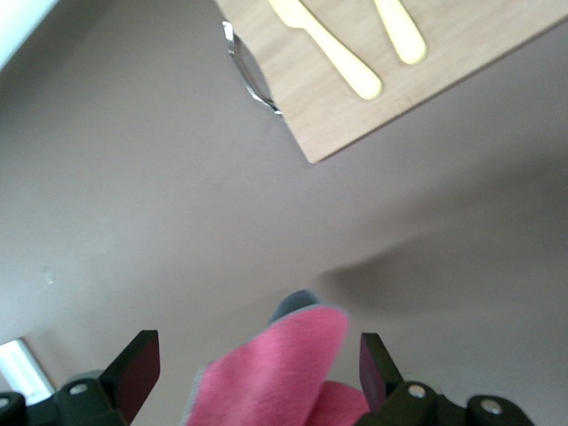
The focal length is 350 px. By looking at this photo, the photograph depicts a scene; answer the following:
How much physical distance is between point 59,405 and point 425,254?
344 mm

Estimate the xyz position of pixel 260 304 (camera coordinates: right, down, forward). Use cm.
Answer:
(-3.1, 12.2, 45.7)

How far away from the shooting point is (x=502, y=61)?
0.298 m

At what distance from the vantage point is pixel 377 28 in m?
0.310

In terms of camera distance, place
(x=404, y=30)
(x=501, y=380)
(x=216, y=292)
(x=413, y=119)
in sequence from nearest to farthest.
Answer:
(x=404, y=30) → (x=413, y=119) → (x=501, y=380) → (x=216, y=292)

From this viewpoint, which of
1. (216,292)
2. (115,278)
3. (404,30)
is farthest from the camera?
(115,278)

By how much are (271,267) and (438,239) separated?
0.197 metres

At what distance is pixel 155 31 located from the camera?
39.5 centimetres

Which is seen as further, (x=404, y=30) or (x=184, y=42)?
(x=184, y=42)

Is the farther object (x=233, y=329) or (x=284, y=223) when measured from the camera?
(x=233, y=329)

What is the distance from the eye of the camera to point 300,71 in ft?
1.123

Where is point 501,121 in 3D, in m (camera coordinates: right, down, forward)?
(0.197, -0.083, 0.310)

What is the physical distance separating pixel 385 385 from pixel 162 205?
40.7 centimetres

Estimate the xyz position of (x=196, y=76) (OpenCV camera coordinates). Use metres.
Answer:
(-0.099, -0.156, 0.394)

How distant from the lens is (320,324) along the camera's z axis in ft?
0.774

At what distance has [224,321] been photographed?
0.485 metres

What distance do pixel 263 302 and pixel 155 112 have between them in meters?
0.276

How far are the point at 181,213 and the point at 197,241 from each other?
42mm

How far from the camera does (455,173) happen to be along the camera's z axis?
1.099 feet

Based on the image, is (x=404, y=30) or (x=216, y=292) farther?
(x=216, y=292)

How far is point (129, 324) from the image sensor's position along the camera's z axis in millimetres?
553

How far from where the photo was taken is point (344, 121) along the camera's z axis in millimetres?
343

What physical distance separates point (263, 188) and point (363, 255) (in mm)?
138
